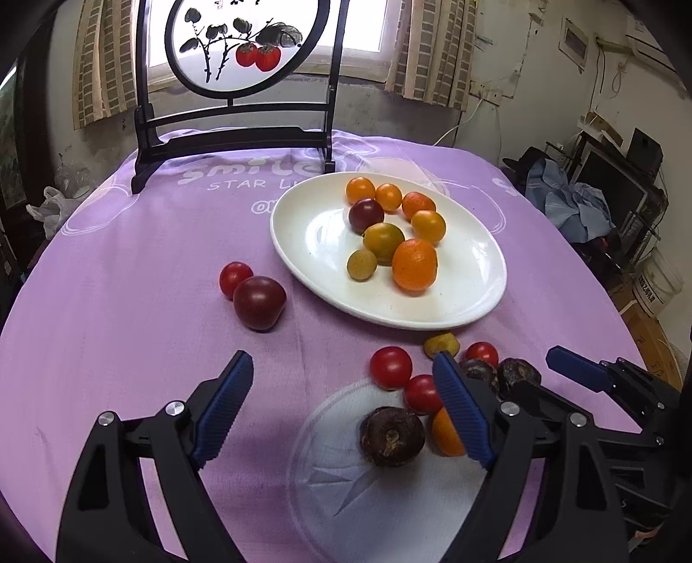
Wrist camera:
Which lies at a shorter distance from the camera: the point at x=299, y=363 or the white plate at x=312, y=243? -> The point at x=299, y=363.
Next, the distance between the white plate at x=312, y=243 and the dark red tomato at x=260, y=303. -> 106 mm.
What distance is there between the point at x=496, y=393 and the point at x=519, y=316? -> 127 mm.
Checking: how far is the point at x=334, y=127 from my camera right now? -> 966 mm.
